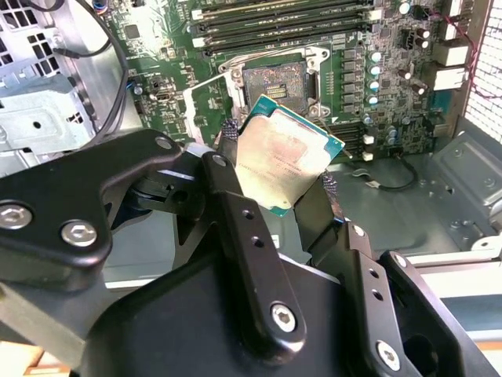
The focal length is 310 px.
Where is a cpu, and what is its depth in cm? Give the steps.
Pixel: (286, 153)
Endpoints: (239, 135), (314, 180)
Size in pixels = √((314 − 239)² + (180 − 135)²) = 87 px
True size ≈ 4.0 cm
Distance = focal length × true size / size in pixels = 310 × 4.0 / 87 = 14.3 cm
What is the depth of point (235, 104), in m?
0.303
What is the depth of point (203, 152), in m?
0.114
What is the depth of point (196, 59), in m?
0.287
